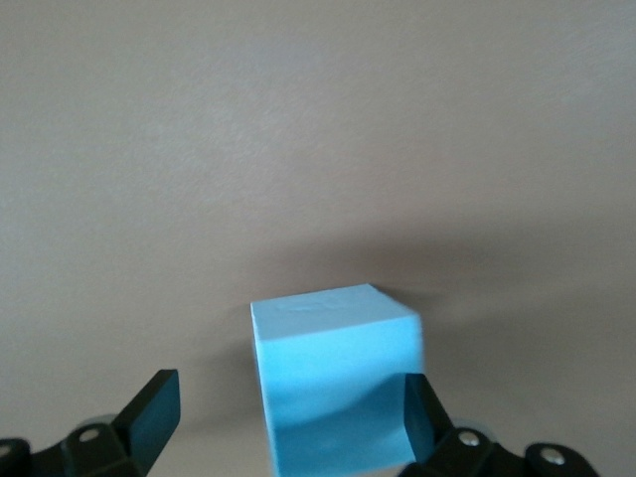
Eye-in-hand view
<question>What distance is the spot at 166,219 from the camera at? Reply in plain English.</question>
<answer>The spot at 166,219 sits about 201 mm away.</answer>
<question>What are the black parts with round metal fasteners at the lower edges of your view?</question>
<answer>My gripper's fingers</answer>
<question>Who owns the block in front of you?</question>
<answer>I can't tell who owns the block from the photo.</answer>
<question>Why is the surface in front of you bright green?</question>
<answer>The surface isn't bright green; it's a plain greyish beige.</answer>
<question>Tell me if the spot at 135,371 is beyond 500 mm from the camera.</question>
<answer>No.</answer>
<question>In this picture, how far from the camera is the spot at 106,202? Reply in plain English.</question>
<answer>201 mm from the camera.</answer>
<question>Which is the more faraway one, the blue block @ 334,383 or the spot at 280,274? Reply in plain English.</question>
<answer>The spot at 280,274 is further.</answer>
